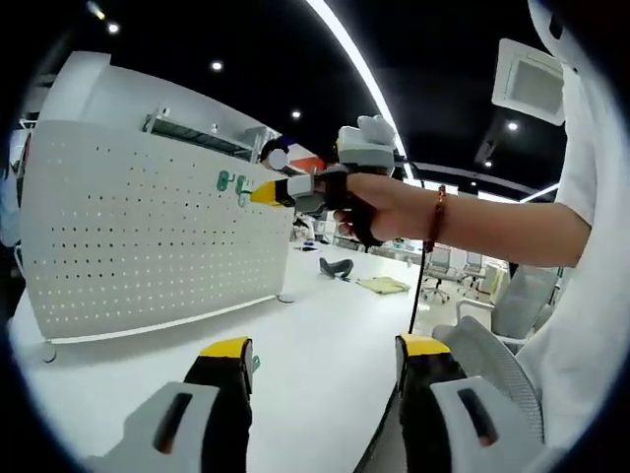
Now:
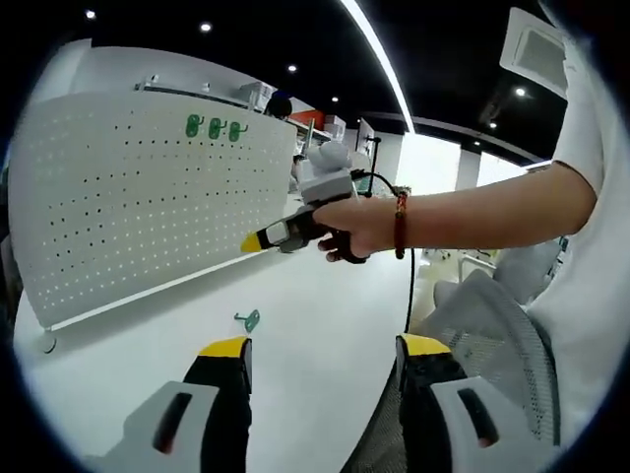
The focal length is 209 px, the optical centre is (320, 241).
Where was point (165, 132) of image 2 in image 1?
[177, 179]
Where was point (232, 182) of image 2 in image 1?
[238, 234]
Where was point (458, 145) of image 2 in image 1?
[455, 187]
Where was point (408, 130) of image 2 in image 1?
[406, 176]
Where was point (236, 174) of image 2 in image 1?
[243, 228]
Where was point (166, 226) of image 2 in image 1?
[174, 269]
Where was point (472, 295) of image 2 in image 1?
[466, 339]
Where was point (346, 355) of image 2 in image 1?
[342, 399]
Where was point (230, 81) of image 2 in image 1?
[237, 124]
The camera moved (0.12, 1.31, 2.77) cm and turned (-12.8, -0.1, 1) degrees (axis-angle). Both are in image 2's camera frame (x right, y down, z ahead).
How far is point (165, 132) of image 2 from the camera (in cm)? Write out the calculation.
Match in image 1: (177, 179)
Lens distortion: too large to triangulate
Depth by eye ~ 24.7 cm
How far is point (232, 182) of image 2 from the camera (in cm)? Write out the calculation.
Match in image 1: (238, 234)
Lens distortion: too large to triangulate
Depth by eye ~ 42.4 cm
